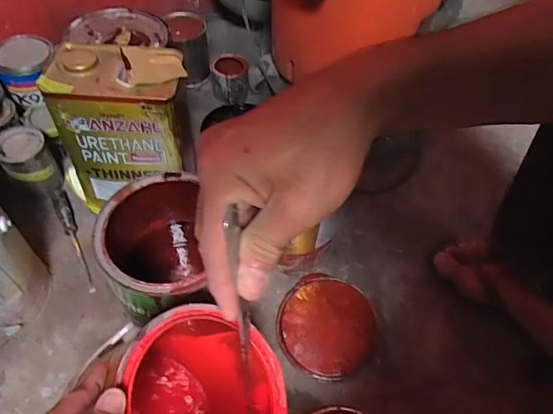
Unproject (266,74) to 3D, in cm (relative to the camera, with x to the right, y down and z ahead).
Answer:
(-1.9, -26.0, 88.9)

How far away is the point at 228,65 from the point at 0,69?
0.38m

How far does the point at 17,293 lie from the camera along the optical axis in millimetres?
560

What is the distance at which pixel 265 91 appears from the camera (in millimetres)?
904

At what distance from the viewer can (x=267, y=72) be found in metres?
0.89

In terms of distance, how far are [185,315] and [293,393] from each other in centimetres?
26.2

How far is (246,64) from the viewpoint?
868 millimetres

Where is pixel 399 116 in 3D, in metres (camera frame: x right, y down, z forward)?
(0.071, -0.052, 0.261)

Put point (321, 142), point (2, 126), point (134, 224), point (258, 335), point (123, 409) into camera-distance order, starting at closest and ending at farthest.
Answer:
point (321, 142), point (123, 409), point (258, 335), point (134, 224), point (2, 126)

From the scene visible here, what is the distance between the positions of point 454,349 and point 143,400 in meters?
0.41

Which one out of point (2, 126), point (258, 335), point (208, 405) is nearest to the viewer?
point (258, 335)

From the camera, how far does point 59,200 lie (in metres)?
0.70

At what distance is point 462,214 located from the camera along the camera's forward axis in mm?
816

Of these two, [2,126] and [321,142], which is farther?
[2,126]

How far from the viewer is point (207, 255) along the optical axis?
0.26 m

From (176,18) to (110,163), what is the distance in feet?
1.26

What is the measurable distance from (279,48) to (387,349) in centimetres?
53.7

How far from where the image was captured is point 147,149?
0.60 meters

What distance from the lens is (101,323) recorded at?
2.074 ft

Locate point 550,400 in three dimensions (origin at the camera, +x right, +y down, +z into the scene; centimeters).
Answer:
(34.6, 24.5, 57.2)

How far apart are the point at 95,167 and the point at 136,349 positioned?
1.073 feet

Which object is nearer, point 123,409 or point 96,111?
point 123,409

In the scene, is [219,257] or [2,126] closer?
[219,257]
